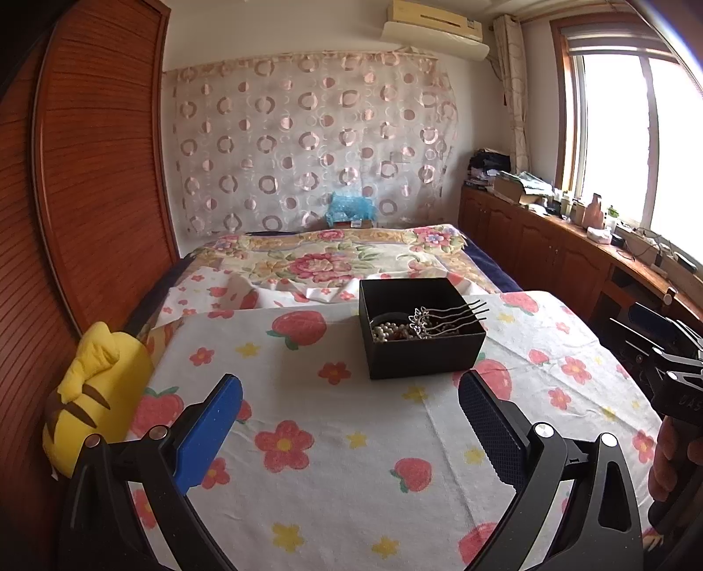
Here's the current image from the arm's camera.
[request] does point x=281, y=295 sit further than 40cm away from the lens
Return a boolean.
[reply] True
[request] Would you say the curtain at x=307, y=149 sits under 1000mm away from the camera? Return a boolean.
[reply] False
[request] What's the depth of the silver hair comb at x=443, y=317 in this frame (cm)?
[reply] It's roughly 31.8cm from the lens.
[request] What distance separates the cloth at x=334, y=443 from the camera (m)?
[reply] About 0.224m.
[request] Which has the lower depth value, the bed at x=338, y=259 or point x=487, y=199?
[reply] the bed at x=338, y=259
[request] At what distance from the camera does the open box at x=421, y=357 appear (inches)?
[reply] I'd say 10.9in.
